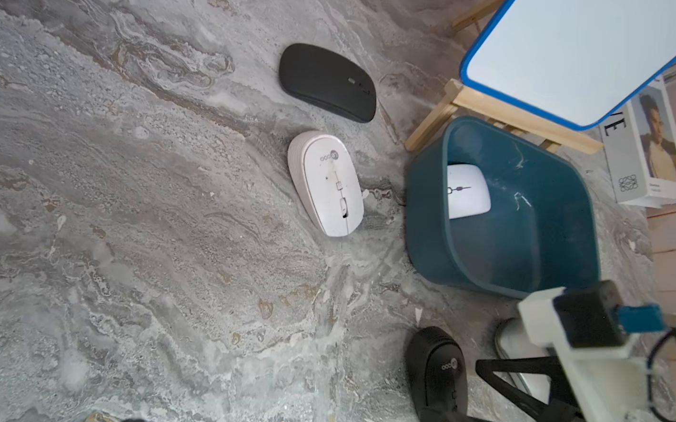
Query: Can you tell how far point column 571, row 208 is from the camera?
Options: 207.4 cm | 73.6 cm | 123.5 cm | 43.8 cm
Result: 43.8 cm
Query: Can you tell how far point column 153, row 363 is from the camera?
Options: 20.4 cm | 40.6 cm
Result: 20.4 cm
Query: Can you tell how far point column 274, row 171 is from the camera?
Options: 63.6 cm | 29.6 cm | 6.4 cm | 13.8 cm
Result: 29.6 cm
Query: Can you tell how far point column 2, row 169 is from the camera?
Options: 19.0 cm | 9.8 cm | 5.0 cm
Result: 19.0 cm
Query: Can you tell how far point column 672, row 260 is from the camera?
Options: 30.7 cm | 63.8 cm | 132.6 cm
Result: 63.8 cm
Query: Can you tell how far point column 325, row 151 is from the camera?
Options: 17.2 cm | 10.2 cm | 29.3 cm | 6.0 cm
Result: 29.3 cm
